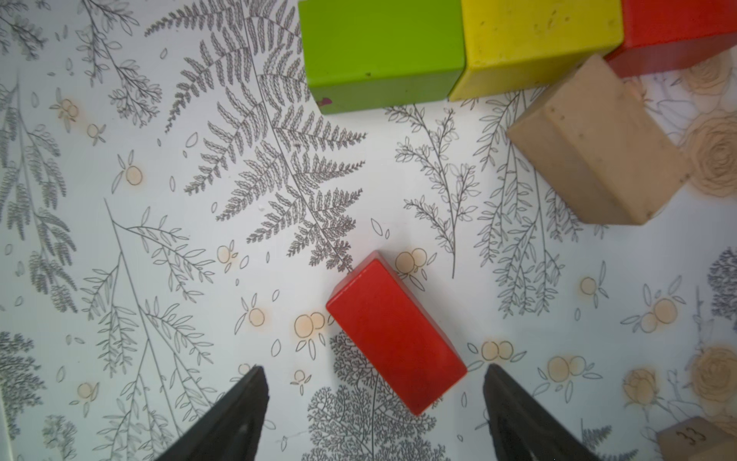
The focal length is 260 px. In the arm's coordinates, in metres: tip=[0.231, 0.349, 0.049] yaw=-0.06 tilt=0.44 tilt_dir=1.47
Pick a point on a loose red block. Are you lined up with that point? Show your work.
Loose red block: pixel (394, 332)
Where the gripper would land: (373, 361)
Error right in the image ≈ 0.008 m
Error up in the image ≈ 0.012 m
Image right, in the arm's axes = (cos(yaw), sin(yaw)) = (cos(-0.06), sin(-0.06)) = (0.998, -0.060)
Image up, in the arm's axes = (-sin(yaw), cos(yaw)) = (0.060, 0.998)
Move = error right × image right + error up × image up = 0.008 × (0.998, -0.060) + 0.012 × (0.060, 0.998) = (0.009, 0.011) m
Target = tip + move = (0.231, 0.349) + (0.009, 0.011) = (0.240, 0.360) m
Length of the move = √(0.009² + 0.011²) = 0.014 m
Lined up (within 0.02 m)? 0.014 < 0.02, so yes
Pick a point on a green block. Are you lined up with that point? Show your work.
Green block: pixel (378, 51)
Where the gripper would land: (373, 361)
Error right in the image ≈ 0.000 m
Error up in the image ≈ 0.114 m
Image right, in the arm's axes = (cos(yaw), sin(yaw)) = (cos(-0.06), sin(-0.06)) = (0.998, -0.060)
Image up, in the arm's axes = (-sin(yaw), cos(yaw)) = (0.060, 0.998)
Move = error right × image right + error up × image up = 0.000 × (0.998, -0.060) + 0.114 × (0.060, 0.998) = (0.007, 0.114) m
Target = tip + move = (0.231, 0.349) + (0.007, 0.114) = (0.238, 0.463) m
Length of the move = √(0.007² + 0.114²) = 0.114 m
Lined up (within 0.02 m)? 0.114 ≥ 0.02, so no
